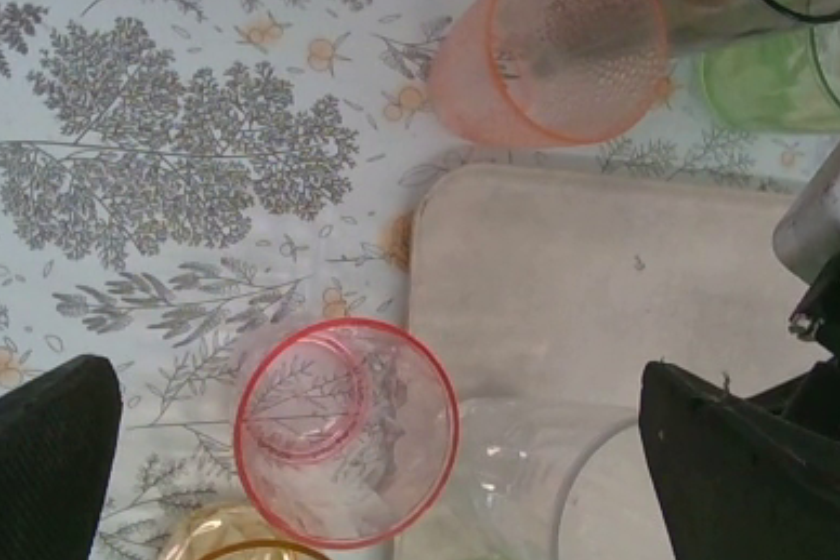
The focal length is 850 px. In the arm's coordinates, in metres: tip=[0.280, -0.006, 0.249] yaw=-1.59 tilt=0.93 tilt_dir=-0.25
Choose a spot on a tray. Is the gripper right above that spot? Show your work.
Tray: at (557, 280)
Spot straight below the gripper: (225, 325)
Error right in the image ≈ 0.165 m
Error up in the image ≈ 0.020 m
Image right, in the arm's axes = (cos(yaw), sin(yaw)) = (cos(-1.59), sin(-1.59)) = (-0.019, -1.000)
Image up, in the arm's axes = (-sin(yaw), cos(yaw)) = (1.000, -0.019)
Move = error right × image right + error up × image up = 0.165 × (-0.019, -1.000) + 0.020 × (1.000, -0.019) = (0.017, -0.165) m
Goal = tip + move = (0.280, -0.006) + (0.017, -0.165) = (0.297, -0.171) m
Length of the move = √(0.017² + (-0.165)²) = 0.166 m
Lined up (within 0.02 m)? 0.166 ≥ 0.02, so no
